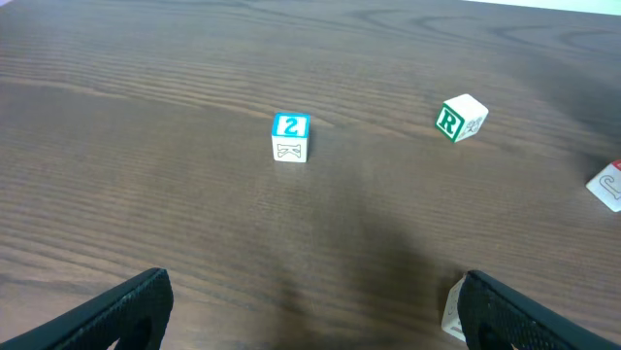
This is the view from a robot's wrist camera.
If you crop this photo a little at a time from the top edge, which of the cube seen at (604, 185) or the block seen at (462, 116) gets cut off first? the block
Compared with the block seen at (462, 116), which side edge of the frame is the cube seen at (604, 185) closer to, right or left? right
After the wrist spins the camera half a turn around its viewing axis, where would the cube seen at (604, 185) be relative to the block seen at (462, 116): left or right? left
